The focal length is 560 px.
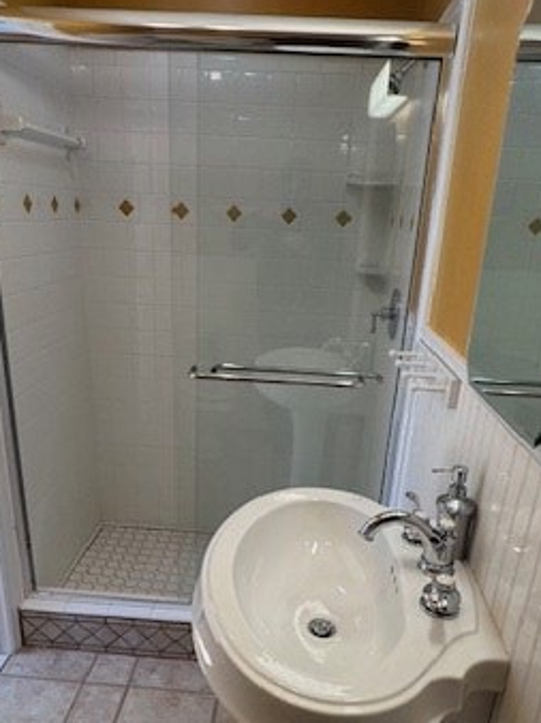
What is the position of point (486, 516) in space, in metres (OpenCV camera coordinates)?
(0.37, 0.27, 0.95)

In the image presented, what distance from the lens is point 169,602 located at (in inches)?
75.1

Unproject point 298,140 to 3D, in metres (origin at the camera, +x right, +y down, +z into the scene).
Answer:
(0.10, -0.78, 2.17)

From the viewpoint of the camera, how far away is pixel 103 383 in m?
2.45

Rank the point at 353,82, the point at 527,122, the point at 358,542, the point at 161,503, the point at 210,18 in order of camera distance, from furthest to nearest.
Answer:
1. the point at 161,503
2. the point at 353,82
3. the point at 210,18
4. the point at 358,542
5. the point at 527,122

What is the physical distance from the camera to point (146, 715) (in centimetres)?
159

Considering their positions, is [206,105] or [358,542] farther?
[206,105]

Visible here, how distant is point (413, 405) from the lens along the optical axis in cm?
156

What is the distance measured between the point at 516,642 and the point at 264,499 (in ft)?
1.92

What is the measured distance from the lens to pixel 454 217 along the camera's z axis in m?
1.37

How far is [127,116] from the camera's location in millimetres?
2243

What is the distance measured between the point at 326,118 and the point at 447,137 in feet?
2.60

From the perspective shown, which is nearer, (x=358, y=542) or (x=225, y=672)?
(x=225, y=672)

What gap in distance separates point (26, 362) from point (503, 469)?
1568 mm

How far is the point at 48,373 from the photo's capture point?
2.05 metres

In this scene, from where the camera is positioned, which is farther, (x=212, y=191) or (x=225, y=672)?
(x=212, y=191)

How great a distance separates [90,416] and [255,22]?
63.3 inches

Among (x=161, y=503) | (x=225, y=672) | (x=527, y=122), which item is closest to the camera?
(x=225, y=672)

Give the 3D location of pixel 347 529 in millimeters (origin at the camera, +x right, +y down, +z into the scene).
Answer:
(171, 381, 1211)

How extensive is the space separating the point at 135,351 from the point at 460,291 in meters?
1.53

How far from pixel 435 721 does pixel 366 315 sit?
1.51m

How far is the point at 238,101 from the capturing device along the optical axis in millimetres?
2141

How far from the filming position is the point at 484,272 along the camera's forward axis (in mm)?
1047
